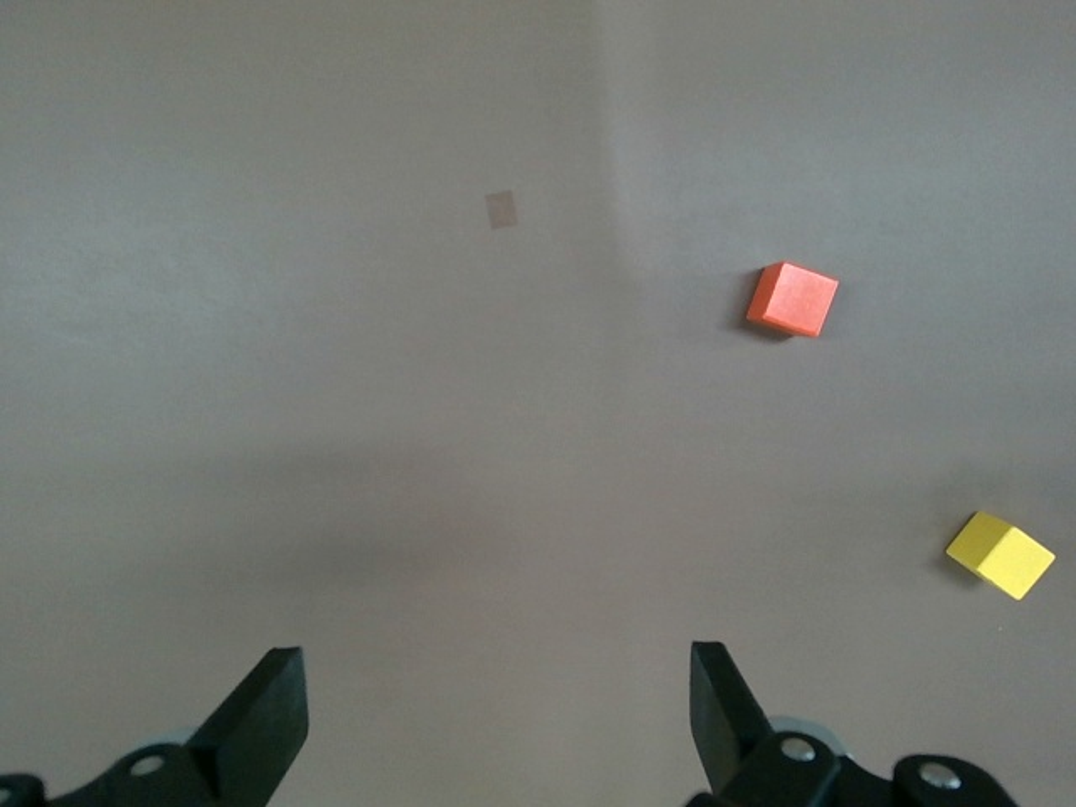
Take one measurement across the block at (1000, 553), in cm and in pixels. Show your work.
Real span ≈ 5.1 cm
Opposite edges: (983, 579), (1017, 529)
Apparent span = √((1017 - 983)² + (579 - 529)²) = 60 px
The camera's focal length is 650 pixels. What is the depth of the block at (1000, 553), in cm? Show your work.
Distance = focal length · real span / apparent span = 650 · 5.1 / 60 = 55.2 cm
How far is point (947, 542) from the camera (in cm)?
60.2
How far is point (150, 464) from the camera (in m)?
0.593
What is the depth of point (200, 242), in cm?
56.5
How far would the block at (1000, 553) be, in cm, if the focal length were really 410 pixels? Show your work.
Distance = focal length · real span / apparent span = 410 · 5.1 / 60 = 34.9 cm
